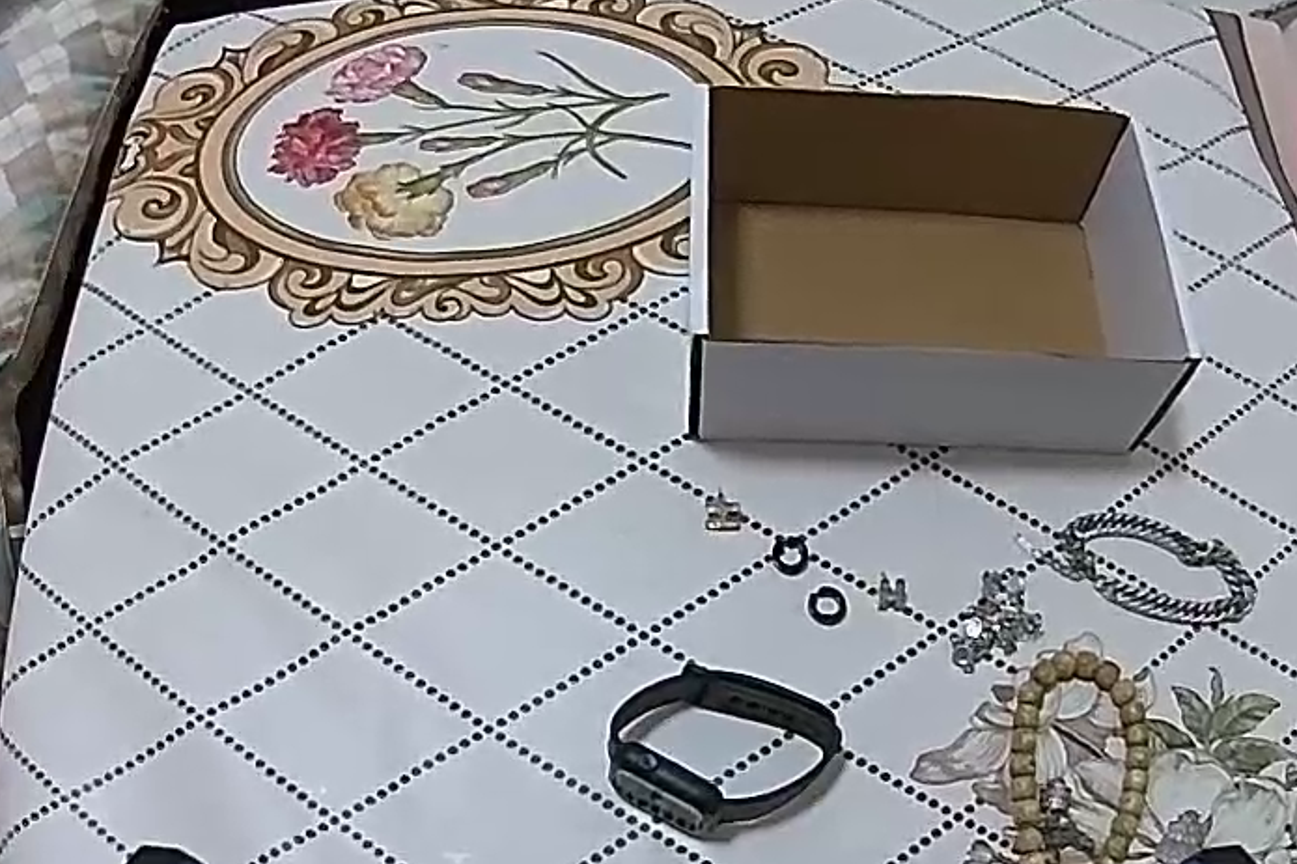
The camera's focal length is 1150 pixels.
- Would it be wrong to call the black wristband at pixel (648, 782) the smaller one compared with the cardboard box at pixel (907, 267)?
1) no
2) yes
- 1)
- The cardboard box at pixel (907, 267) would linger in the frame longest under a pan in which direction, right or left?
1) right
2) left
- 1)
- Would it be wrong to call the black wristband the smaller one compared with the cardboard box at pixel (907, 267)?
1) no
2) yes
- 1)
